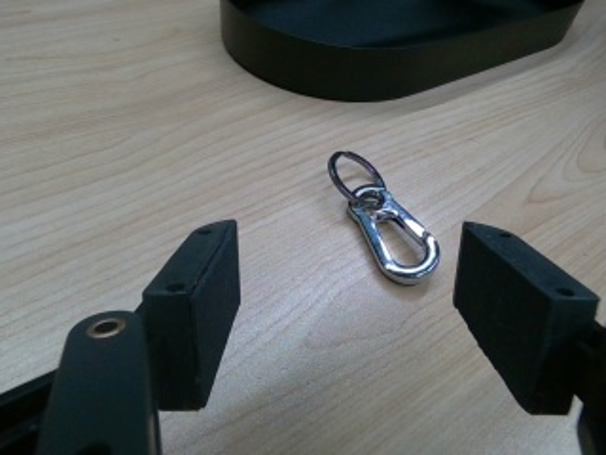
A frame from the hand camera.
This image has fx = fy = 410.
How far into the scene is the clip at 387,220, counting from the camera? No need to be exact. 17 centimeters
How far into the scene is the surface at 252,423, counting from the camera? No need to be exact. 12 centimeters
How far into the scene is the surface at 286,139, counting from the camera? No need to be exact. 20 centimeters
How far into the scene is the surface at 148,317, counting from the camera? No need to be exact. 7 centimeters
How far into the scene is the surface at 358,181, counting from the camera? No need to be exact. 19 centimeters
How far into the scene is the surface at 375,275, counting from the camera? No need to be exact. 16 centimeters
